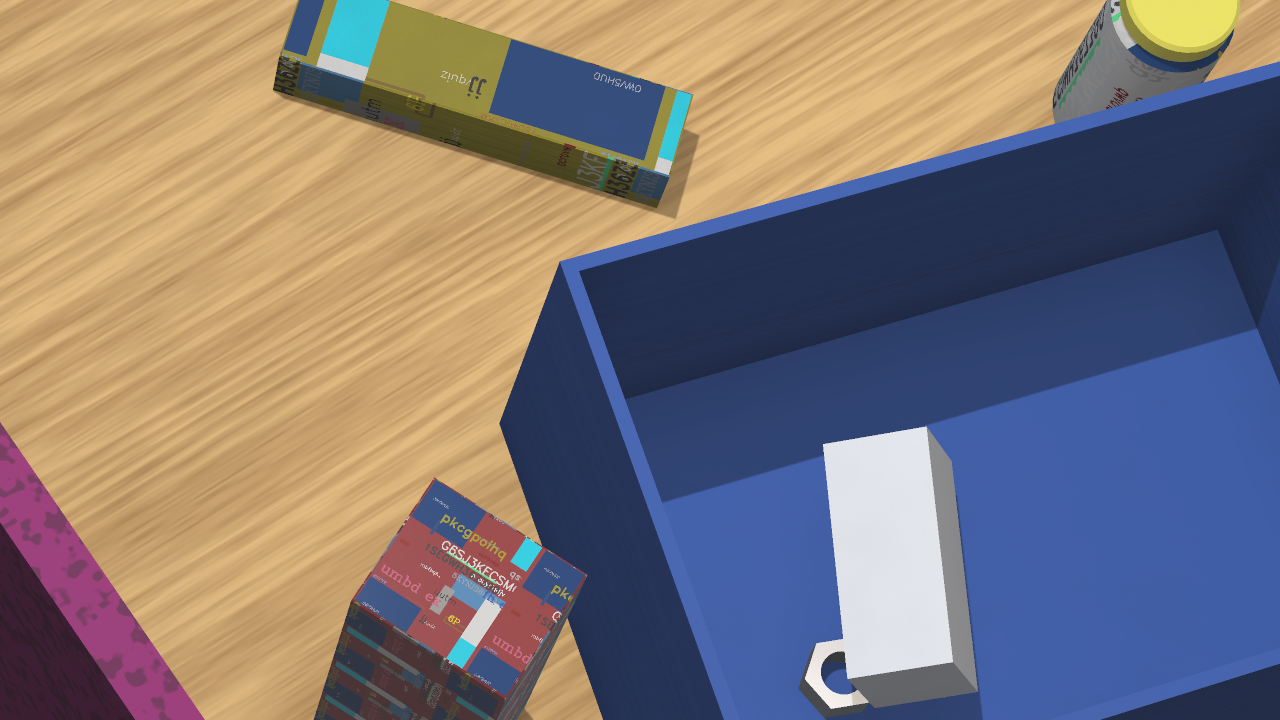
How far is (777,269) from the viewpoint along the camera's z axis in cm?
209.1

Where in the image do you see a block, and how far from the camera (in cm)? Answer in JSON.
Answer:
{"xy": [899, 568], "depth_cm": 211.9}

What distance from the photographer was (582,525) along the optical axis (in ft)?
6.852

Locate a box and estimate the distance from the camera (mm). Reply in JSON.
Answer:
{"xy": [485, 94], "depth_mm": 2207}

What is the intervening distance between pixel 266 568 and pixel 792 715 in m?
0.255

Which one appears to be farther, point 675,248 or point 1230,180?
point 1230,180

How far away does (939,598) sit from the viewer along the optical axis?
2109mm

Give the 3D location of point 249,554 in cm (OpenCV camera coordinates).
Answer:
(-18.2, 9.1, 215.8)

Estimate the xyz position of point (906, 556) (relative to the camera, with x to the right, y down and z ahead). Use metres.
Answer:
(0.122, 0.090, 2.120)

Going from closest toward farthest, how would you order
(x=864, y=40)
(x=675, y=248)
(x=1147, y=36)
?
(x=675, y=248)
(x=1147, y=36)
(x=864, y=40)

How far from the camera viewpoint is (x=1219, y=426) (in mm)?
2249

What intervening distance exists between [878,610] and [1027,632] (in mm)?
114

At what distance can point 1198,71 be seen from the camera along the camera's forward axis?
2176mm

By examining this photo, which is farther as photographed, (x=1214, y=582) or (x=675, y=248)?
(x=1214, y=582)

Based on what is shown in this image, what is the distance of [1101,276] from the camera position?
226.6cm

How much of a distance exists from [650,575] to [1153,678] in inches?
12.75

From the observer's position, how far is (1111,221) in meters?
2.204

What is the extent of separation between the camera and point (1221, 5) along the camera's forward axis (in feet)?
7.099

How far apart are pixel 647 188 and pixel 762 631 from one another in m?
0.222
